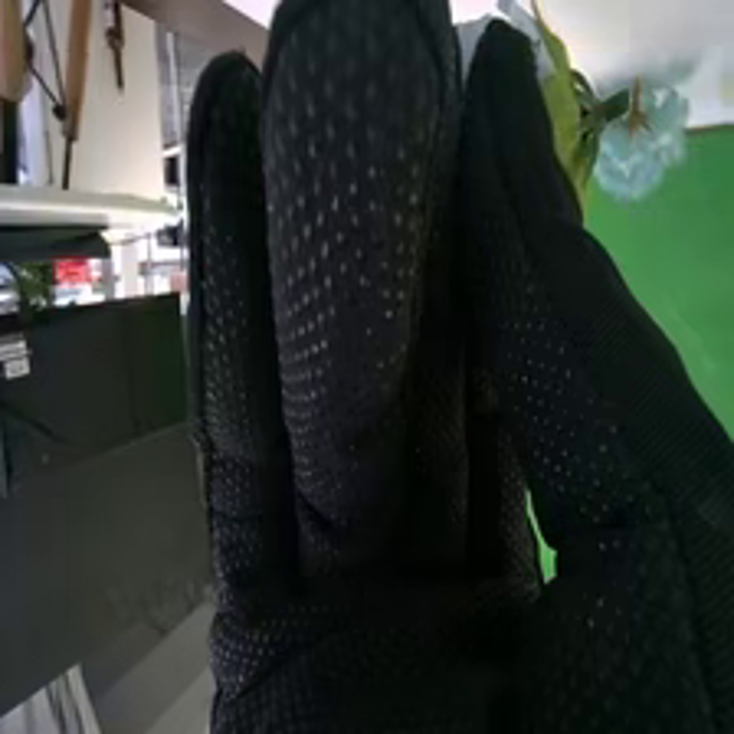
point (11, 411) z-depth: 58.6 cm
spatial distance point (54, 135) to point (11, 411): 35.2 cm
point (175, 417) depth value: 76.5 cm
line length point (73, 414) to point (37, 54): 39.1 cm
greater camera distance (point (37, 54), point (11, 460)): point (37, 54)
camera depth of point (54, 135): 74.8 cm
